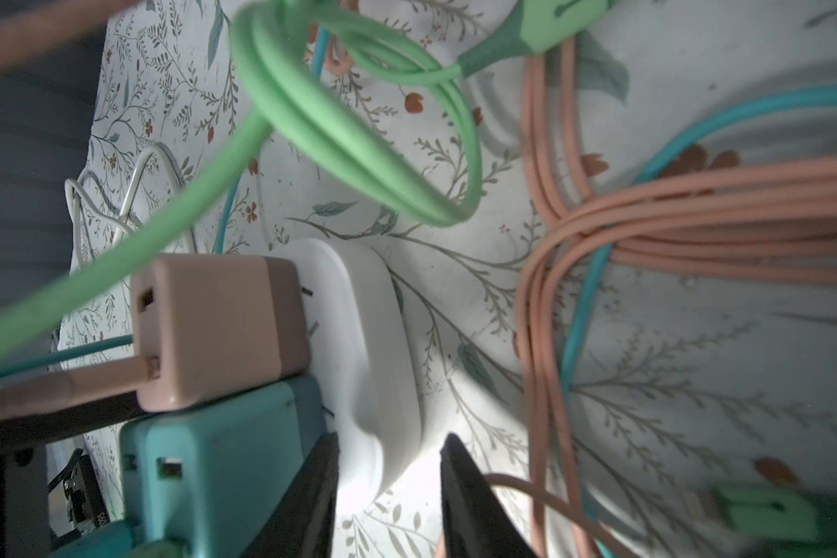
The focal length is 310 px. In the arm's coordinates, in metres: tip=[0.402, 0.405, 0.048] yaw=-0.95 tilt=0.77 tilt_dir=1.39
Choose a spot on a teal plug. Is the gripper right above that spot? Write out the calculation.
Teal plug: pixel (209, 463)
Spot straight below the gripper: (435, 412)
Error right in the image ≈ -0.029 m
Error up in the image ≈ 0.004 m
Image right, in the arm's axes = (cos(yaw), sin(yaw)) = (cos(-0.95), sin(-0.95)) = (0.582, -0.813)
Image up, in the arm's axes = (-sin(yaw), cos(yaw)) = (0.813, 0.582)
Move = error right · image right + error up · image up = -0.029 · (0.582, -0.813) + 0.004 · (0.813, 0.582) = (-0.014, 0.026) m
New position = tip + move = (0.402, 0.405) + (-0.014, 0.026) = (0.388, 0.431) m
Distance to move = √((-0.014)² + 0.026²) = 0.030 m
Lined up (within 0.02 m)? 0.030 ≥ 0.02, so no
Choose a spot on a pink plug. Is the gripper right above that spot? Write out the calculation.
Pink plug: pixel (219, 329)
Spot straight below the gripper: (435, 412)
Error right in the image ≈ -0.039 m
Error up in the image ≈ 0.035 m
Image right, in the arm's axes = (cos(yaw), sin(yaw)) = (cos(-0.95), sin(-0.95)) = (0.582, -0.813)
Image up, in the arm's axes = (-sin(yaw), cos(yaw)) = (0.813, 0.582)
Move = error right · image right + error up · image up = -0.039 · (0.582, -0.813) + 0.035 · (0.813, 0.582) = (0.006, 0.052) m
New position = tip + move = (0.402, 0.405) + (0.006, 0.052) = (0.408, 0.457) m
Distance to move = √(0.006² + 0.052²) = 0.052 m
Lined up (within 0.02 m)? 0.052 ≥ 0.02, so no
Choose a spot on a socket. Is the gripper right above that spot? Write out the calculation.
Socket: pixel (374, 337)
Spot straight below the gripper: (435, 412)
Error right in the image ≈ -0.012 m
Error up in the image ≈ 0.030 m
Image right, in the arm's axes = (cos(yaw), sin(yaw)) = (cos(-0.95), sin(-0.95)) = (0.582, -0.813)
Image up, in the arm's axes = (-sin(yaw), cos(yaw)) = (0.813, 0.582)
Move = error right · image right + error up · image up = -0.012 · (0.582, -0.813) + 0.030 · (0.813, 0.582) = (0.017, 0.027) m
New position = tip + move = (0.402, 0.405) + (0.017, 0.027) = (0.419, 0.432) m
Distance to move = √(0.017² + 0.027²) = 0.032 m
Lined up (within 0.02 m)? 0.032 ≥ 0.02, so no
